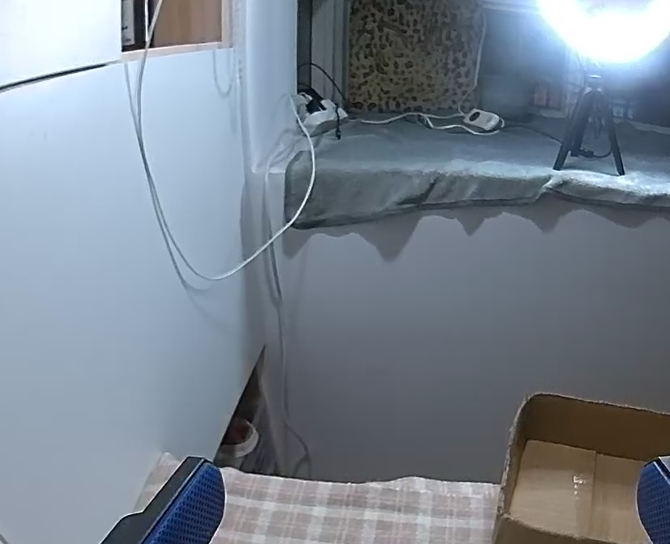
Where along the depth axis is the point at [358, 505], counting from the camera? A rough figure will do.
I'd say 42 cm.

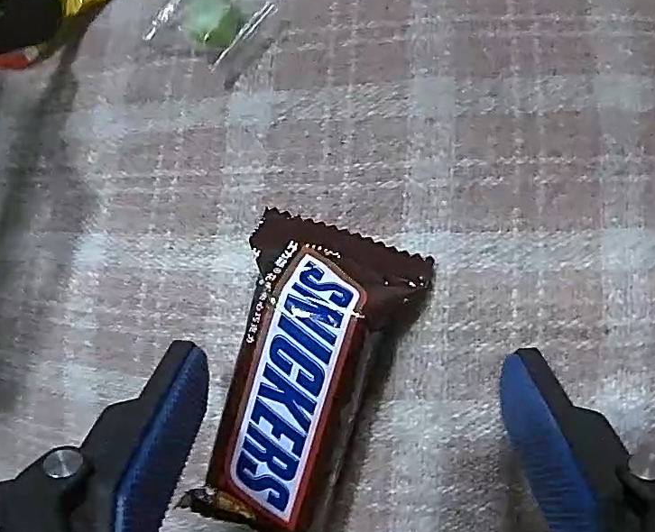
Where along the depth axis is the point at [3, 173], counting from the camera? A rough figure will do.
I'd say 17 cm.

